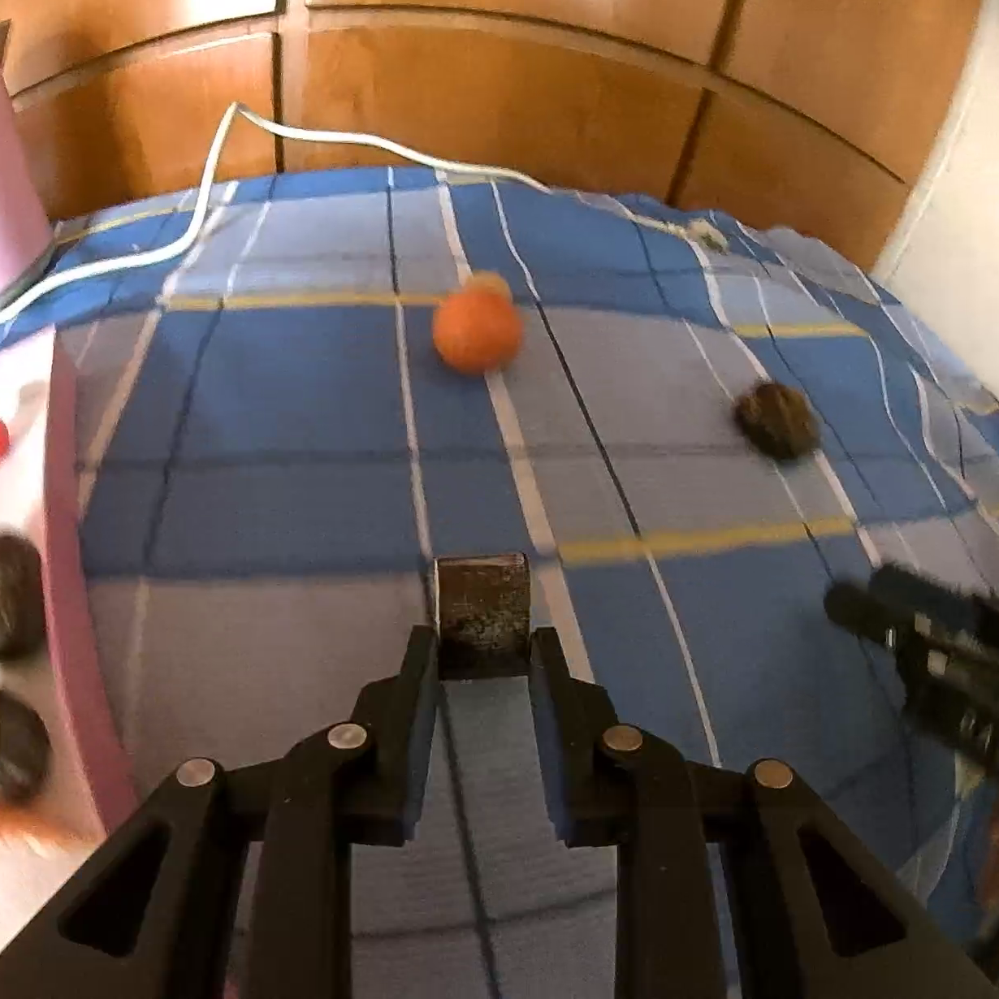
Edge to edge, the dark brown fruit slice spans 2.3 cm.
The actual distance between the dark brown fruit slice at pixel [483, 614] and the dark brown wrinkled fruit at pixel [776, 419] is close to 18.4 cm.
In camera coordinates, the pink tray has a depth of 13.2 cm.
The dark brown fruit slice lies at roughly 11.2 cm from the camera.
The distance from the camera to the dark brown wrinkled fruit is 20.8 cm.
